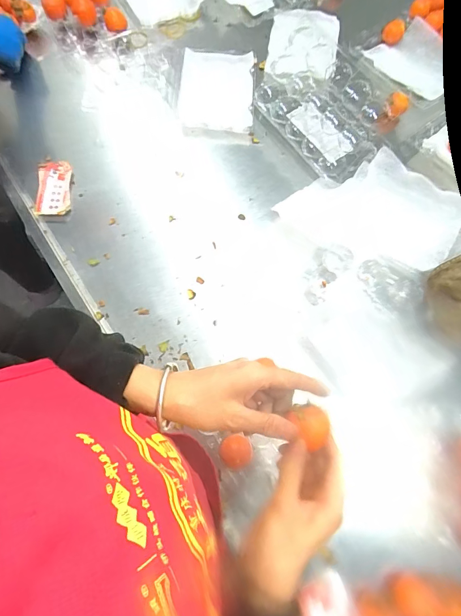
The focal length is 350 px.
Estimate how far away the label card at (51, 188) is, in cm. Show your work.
Edges: (55, 161), (52, 216)
Actual span ≈ 9.8 cm
Span in the image = √((55 − 52)² + (216 − 161)²) = 55 px
Depth = focal length × actual span / span in the image = 350 × 9.8 / 55 = 62.4 cm
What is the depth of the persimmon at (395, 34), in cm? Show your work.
Edges: (394, 19), (393, 45)
Actual span ≈ 5.6 cm
Span in the image = √((394 − 393)² + (45 − 19)²) = 26 px
Depth = focal length × actual span / span in the image = 350 × 5.6 / 26 = 75.4 cm
